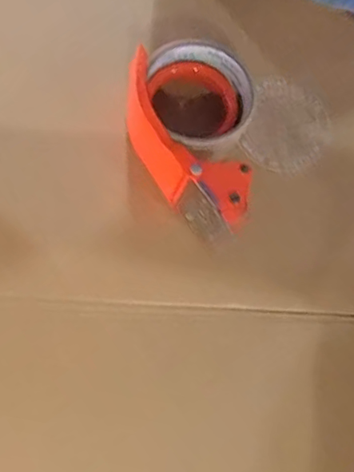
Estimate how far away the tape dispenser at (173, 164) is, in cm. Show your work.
Endpoints: (175, 62), (208, 240)
Physical size ≈ 13.2 cm
Size in pixels = √((208 - 175)² + (240 - 62)²) = 181 px
Focal length ≈ 530 px
Depth = focal length × physical size / size in pixels = 530 × 13.2 / 181 = 38.7 cm
